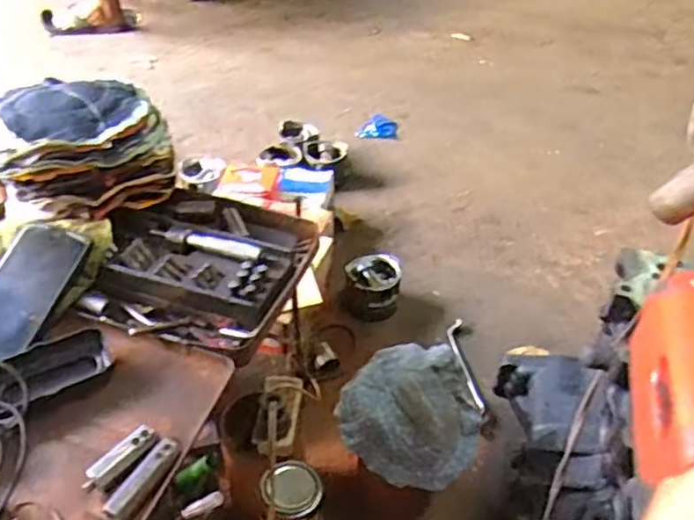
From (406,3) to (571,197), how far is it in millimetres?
1156

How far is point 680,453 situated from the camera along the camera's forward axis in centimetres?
50.1

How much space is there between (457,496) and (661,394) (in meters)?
0.395

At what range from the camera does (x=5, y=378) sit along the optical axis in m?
0.560

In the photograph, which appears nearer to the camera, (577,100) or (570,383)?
(570,383)

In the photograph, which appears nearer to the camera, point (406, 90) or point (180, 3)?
point (406, 90)

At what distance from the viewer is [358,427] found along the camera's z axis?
0.759m

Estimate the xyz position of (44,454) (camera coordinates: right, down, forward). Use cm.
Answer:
(-24.3, 15.6, 53.3)

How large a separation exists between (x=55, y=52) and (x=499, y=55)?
4.417 ft

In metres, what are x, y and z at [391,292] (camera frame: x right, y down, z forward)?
(0.076, 0.055, 1.151)

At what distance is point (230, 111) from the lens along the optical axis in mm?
1683

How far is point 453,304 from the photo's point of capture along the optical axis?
1.182 meters

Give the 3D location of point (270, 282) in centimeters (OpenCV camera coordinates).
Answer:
(-7.3, 2.1, 64.3)

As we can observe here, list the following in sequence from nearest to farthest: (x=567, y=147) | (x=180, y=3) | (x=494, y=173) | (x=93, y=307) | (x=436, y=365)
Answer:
(x=93, y=307) < (x=436, y=365) < (x=494, y=173) < (x=567, y=147) < (x=180, y=3)

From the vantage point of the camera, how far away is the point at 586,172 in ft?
5.354

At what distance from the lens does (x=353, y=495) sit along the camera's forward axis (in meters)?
0.909

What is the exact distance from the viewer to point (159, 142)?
721 mm

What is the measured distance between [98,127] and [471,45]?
66.76 inches

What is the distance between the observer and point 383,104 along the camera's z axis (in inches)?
70.38

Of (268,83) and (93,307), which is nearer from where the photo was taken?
(93,307)

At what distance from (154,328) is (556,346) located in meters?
0.813

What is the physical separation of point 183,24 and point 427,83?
0.841 m

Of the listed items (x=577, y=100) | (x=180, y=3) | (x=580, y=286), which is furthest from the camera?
(x=180, y=3)
